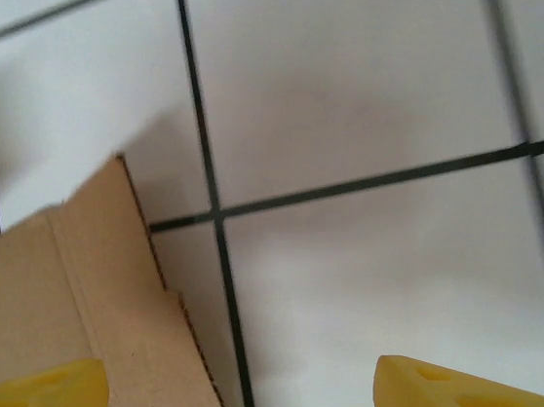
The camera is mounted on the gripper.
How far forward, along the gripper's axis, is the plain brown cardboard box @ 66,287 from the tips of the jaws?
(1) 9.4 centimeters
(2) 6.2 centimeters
(2) 6.2 centimeters
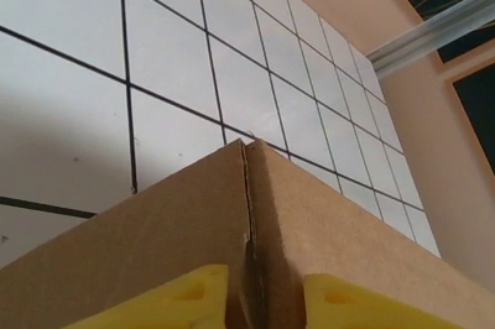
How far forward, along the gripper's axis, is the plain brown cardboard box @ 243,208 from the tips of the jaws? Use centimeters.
1.5 centimeters.
